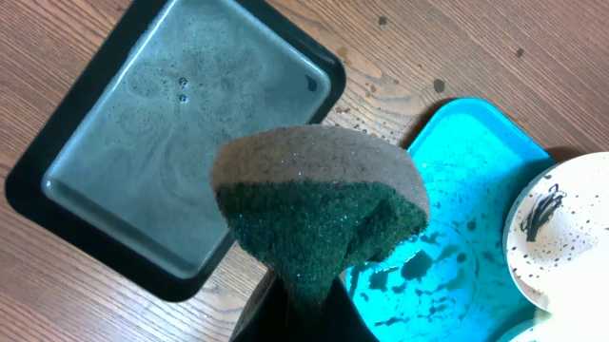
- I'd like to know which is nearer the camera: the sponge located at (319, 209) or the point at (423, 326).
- the sponge located at (319, 209)
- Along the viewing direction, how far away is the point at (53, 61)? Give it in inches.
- about 11.2in
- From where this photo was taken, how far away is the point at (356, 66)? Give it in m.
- about 0.314m
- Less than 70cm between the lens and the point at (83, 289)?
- yes
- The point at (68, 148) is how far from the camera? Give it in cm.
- about 28.4cm
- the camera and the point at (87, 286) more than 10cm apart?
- yes
